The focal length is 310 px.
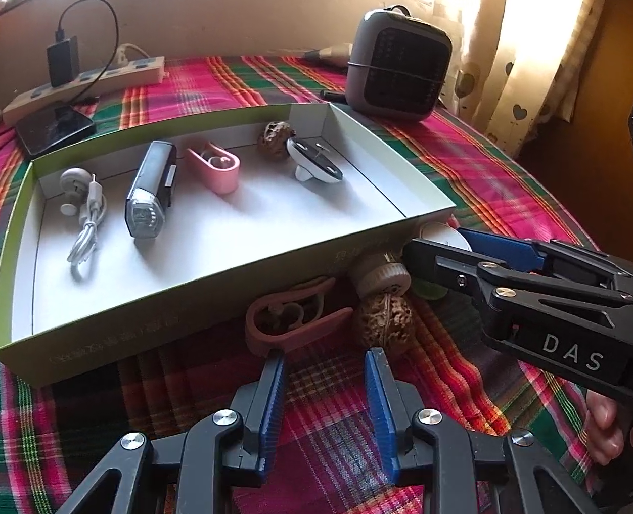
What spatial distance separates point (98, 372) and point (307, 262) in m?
0.105

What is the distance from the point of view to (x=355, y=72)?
29.9cm

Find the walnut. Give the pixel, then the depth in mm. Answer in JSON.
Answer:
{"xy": [384, 322], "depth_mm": 127}

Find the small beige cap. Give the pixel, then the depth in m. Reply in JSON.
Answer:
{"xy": [381, 276], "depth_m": 0.137}

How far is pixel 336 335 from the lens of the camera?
0.460ft

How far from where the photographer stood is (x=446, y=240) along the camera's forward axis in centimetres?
15.5

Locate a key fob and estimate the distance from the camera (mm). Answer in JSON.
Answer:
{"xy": [316, 165], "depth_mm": 193}

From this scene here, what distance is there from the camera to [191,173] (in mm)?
198

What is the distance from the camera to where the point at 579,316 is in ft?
0.224

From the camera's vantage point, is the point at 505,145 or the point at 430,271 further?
the point at 505,145

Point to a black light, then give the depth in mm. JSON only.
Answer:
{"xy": [151, 190], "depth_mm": 144}

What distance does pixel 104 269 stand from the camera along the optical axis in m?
0.135

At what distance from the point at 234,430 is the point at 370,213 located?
162 millimetres

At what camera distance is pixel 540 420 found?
0.401 ft

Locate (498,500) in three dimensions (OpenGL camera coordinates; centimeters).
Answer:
(4.6, -6.1, -5.0)

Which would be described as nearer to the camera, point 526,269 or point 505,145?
point 526,269

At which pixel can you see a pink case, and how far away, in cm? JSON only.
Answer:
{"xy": [217, 170], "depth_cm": 17.8}

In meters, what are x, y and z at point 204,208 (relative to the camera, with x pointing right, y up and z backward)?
(-0.067, 0.029, -0.178)

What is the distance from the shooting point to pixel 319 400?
0.387ft

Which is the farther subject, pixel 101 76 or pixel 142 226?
pixel 101 76

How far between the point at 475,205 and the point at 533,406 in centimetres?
17.8

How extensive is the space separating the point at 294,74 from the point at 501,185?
337 millimetres

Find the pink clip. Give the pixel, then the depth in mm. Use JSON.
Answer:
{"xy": [290, 319], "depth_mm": 130}
